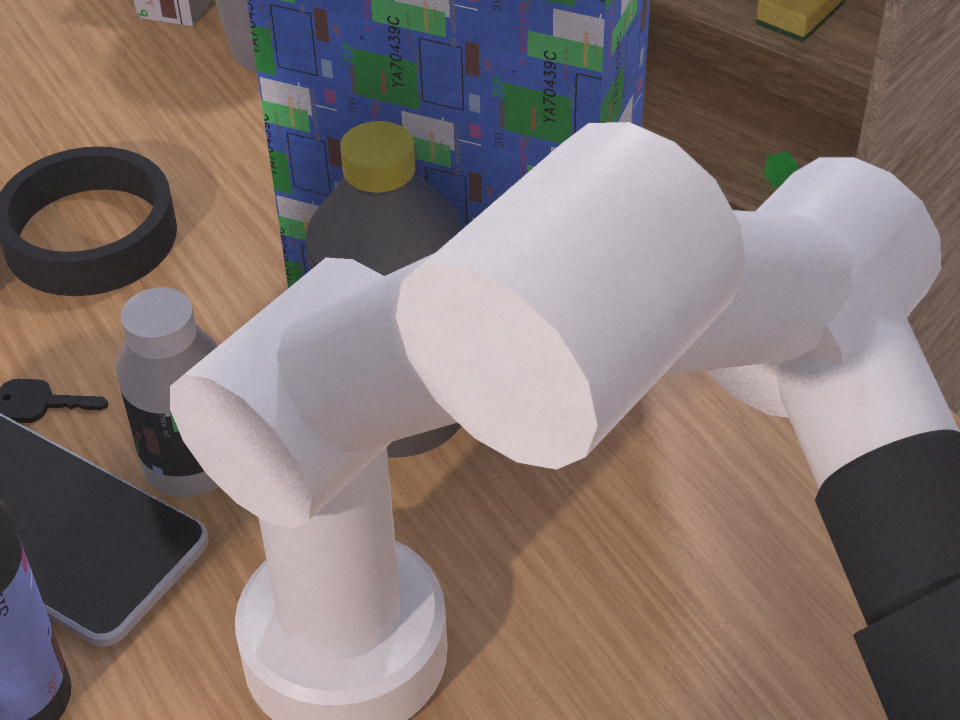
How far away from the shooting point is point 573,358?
0.391 metres

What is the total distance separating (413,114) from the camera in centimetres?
70.0

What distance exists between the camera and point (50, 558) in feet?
2.322

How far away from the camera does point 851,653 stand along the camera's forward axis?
677 millimetres

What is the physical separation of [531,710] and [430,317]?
0.288m

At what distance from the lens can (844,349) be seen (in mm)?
534

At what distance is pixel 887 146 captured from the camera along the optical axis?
1304 millimetres

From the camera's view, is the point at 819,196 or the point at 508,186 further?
the point at 508,186

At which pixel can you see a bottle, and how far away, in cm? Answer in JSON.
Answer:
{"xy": [148, 381], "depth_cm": 69.0}

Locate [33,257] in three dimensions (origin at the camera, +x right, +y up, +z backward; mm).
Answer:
(-224, 52, -818)

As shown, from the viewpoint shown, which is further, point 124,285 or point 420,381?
point 124,285

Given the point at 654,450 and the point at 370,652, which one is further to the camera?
the point at 654,450

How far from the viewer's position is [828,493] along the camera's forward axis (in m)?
0.534

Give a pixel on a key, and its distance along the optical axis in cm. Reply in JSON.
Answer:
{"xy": [38, 399], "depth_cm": 77.9}

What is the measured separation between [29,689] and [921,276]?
372mm

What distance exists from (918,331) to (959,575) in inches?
46.85

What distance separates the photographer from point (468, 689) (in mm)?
669

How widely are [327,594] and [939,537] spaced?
0.738ft

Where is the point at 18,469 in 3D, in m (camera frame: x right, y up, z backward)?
(-0.211, -0.050, -0.743)
